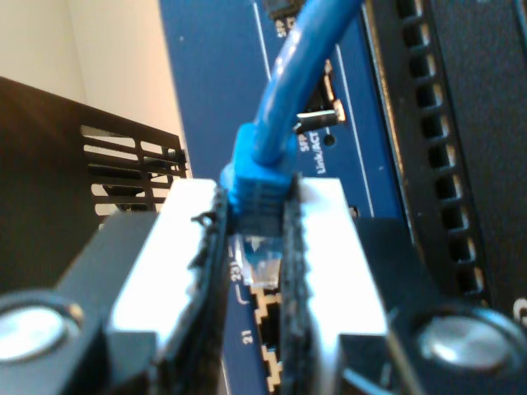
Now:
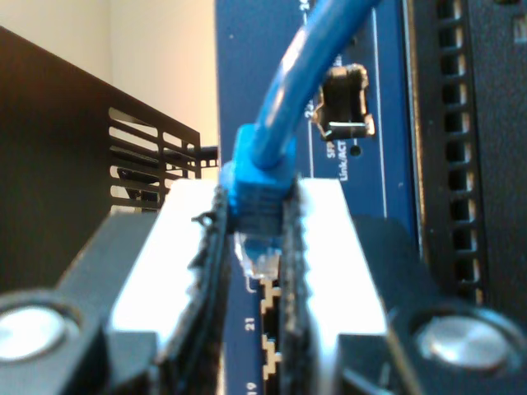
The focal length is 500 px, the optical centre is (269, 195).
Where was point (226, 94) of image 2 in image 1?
[185, 100]
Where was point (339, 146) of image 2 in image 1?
[312, 138]
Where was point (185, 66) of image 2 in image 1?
[156, 69]
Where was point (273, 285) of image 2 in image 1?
[266, 293]
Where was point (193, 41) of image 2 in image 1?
[160, 43]
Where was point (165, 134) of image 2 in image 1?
[142, 143]
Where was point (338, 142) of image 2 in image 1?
[310, 134]
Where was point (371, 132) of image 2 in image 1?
[342, 118]
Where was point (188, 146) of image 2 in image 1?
[169, 150]
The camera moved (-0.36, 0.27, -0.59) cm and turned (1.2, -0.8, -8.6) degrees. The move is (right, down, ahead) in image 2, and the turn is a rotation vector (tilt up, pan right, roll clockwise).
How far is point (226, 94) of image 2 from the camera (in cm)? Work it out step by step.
Same point in image 1: (185, 100)
Lens distortion: small
Corrected for the turn = (185, 100) rotated by (-1.2, 0.8, 8.6) degrees = (207, 100)
Disparity in x = 207 − 226 = -19 px
Pixels from centre = 207 − 269 = -62 px
Depth = (focal length × move right − pixels from centre × move ahead) ÷ disparity = (500 × (-0.36) − (-62) × (-0.59)) ÷ (-19) = (-180 − 36.58) ÷ (-19) = -216.58 ÷ (-19) = 11.4 cm
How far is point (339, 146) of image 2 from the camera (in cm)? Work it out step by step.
Same point in image 1: (312, 138)
Lens distortion: small
Corrected for the turn = (312, 138) rotated by (-1.2, 0.8, 8.6) degrees = (326, 156)
Disparity in x = 326 − 339 = -13 px
Pixels from centre = 326 − 269 = 57 px
Depth = (focal length × move right − pixels from centre × move ahead) ÷ disparity = (500 × (-0.36) − 57 × (-0.59)) ÷ (-13) = (-180 − (-33.63)) ÷ (-13) = -146.37 ÷ (-13) = 11.3 cm
